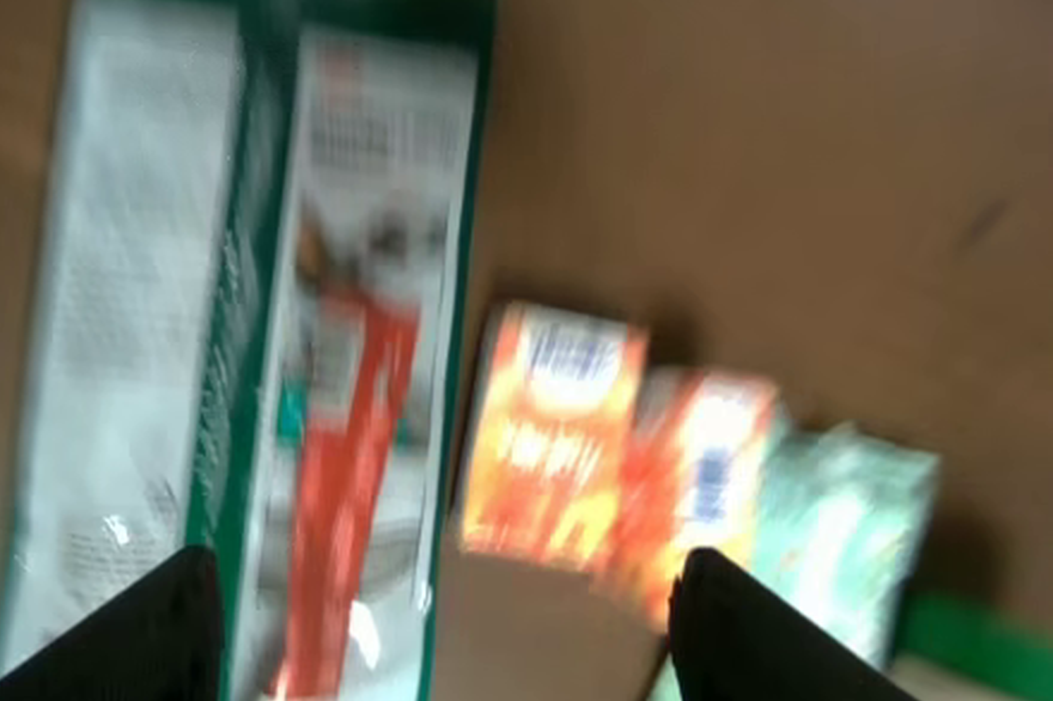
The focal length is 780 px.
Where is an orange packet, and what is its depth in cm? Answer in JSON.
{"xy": [565, 357], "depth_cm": 25.0}
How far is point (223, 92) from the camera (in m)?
0.26
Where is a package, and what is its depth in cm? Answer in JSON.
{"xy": [709, 412], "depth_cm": 23.7}
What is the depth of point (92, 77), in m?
0.25
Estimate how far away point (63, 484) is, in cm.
23.5
